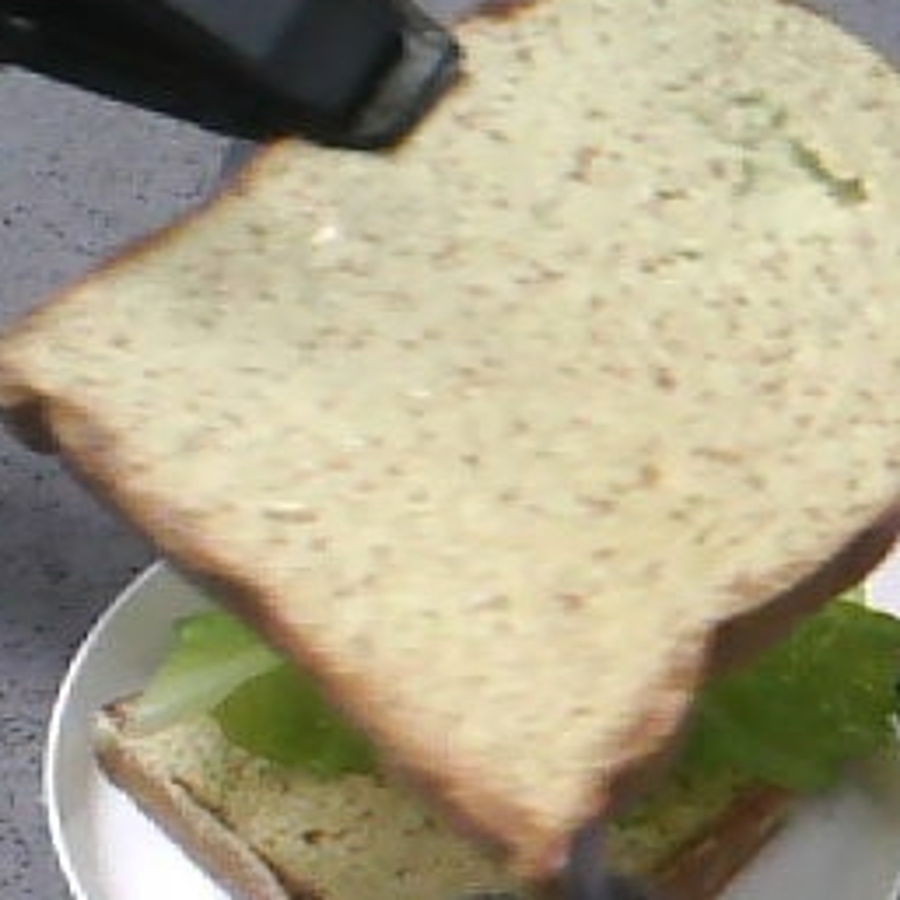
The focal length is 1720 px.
What's the range from the camera to the bread seen at (523, 407)? In camera coordinates, the bread seen at (523, 407) has a depth of 9.3 in.
The bread seen at (523, 407) width? To grasp the bread seen at (523, 407), the gripper must open about 3.8 in.
